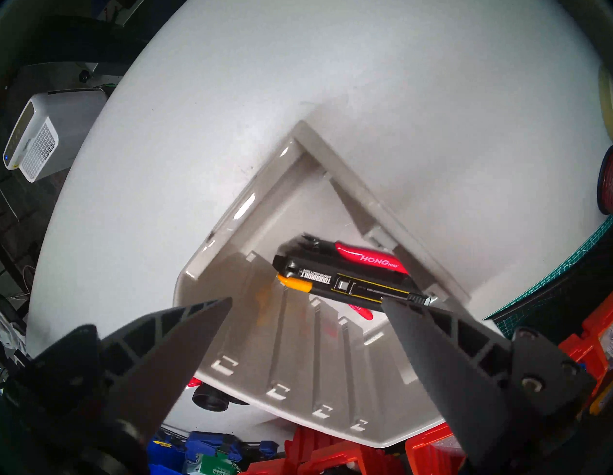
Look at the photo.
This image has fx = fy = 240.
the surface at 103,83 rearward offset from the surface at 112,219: 59.3 cm
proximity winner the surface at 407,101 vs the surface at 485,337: The surface at 485,337
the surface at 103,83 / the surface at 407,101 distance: 131.4 cm
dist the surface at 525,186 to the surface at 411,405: 24.0 cm
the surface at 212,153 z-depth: 19.5 cm
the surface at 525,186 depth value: 19.9 cm
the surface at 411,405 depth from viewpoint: 19.7 cm
